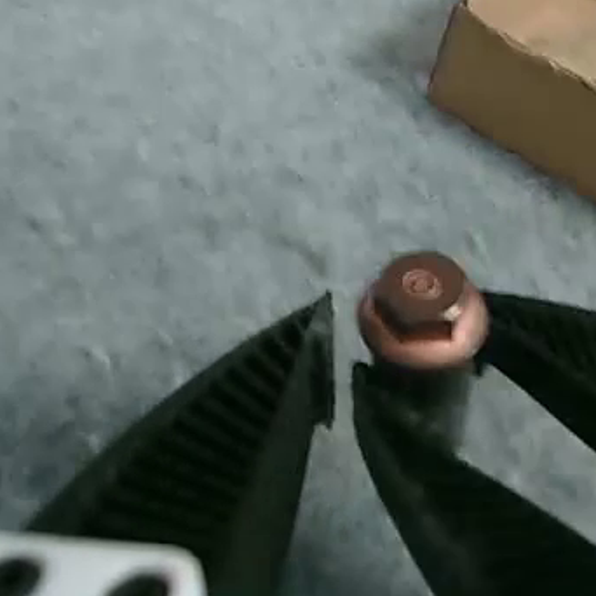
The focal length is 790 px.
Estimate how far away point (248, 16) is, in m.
0.351
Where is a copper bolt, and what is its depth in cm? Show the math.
Pixel: (422, 312)
Edge pixels: (359, 310), (487, 310)
Span in the image = 487 − 359 = 128 px
Physical span ≈ 1.9 cm
Depth = focal length × physical span / span in the image = 790 × 1.9 / 128 = 11.7 cm
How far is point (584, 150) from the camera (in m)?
0.302
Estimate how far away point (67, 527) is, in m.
0.078
